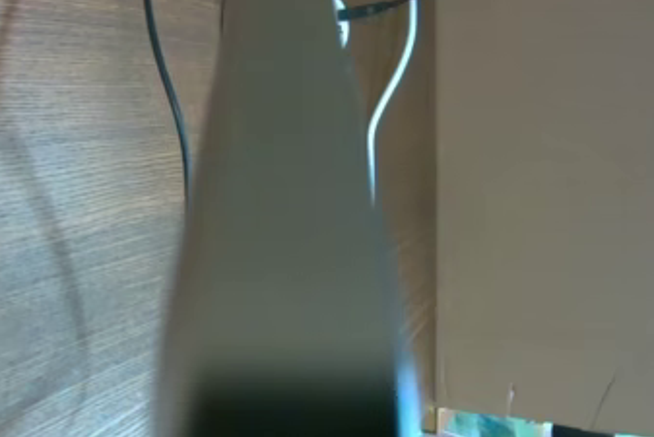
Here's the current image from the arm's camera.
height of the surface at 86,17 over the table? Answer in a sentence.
Measured up from the table, the surface at 86,17 is at 0.0 inches.
